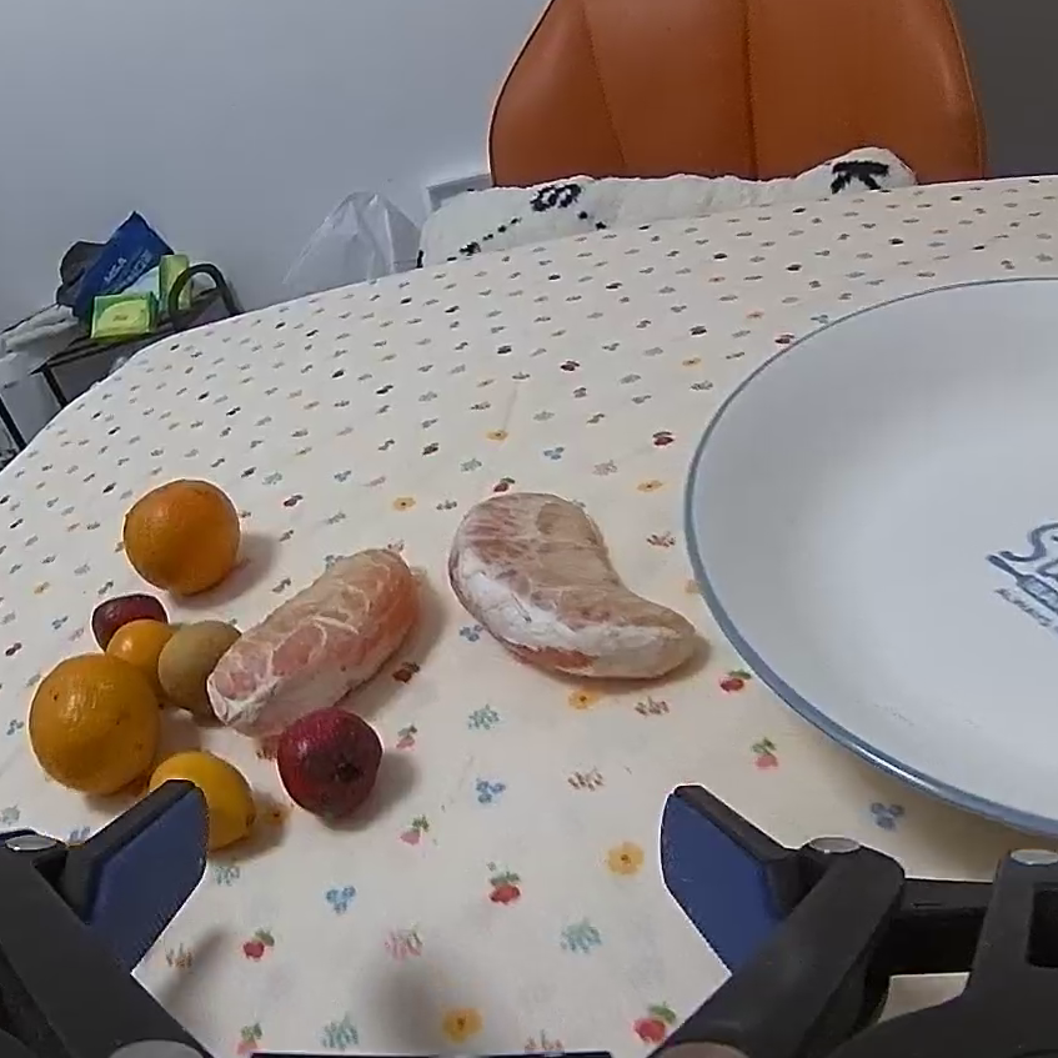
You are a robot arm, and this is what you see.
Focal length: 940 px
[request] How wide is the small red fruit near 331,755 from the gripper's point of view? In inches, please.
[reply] 1.0 inches
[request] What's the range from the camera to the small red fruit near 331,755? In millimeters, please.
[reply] 211 millimeters
